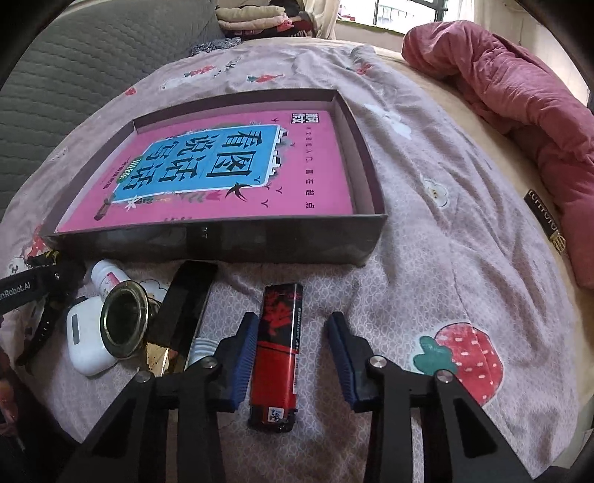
The shallow dark box @ [223, 242]: less than 0.046 metres from camera? Reply YES or NO. NO
Is pixel [176, 280] more than 0.2 metres from where the picture was taken? Reply YES or NO. NO
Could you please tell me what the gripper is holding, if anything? Nothing
checking depth order, the small white bottle @ [108, 279] or pixel [199, 120] nearer the camera? The small white bottle @ [108, 279]
From this vantage point, how far off is the spot @ [186, 297]? 0.107 metres
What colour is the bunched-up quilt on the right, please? Pink
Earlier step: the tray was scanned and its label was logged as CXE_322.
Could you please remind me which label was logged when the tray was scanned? CXE_322
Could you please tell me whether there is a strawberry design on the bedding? Yes, there is
